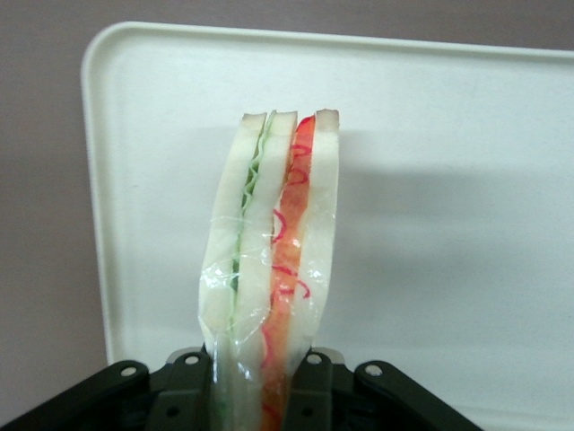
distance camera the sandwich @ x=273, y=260 11.8 cm
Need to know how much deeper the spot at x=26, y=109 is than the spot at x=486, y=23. 3.4 cm
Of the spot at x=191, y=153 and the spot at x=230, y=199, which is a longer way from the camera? the spot at x=191, y=153
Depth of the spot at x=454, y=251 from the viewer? 22.9 cm
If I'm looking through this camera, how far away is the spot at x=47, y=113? 22.6 cm
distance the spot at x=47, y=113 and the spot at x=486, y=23 27.3 cm
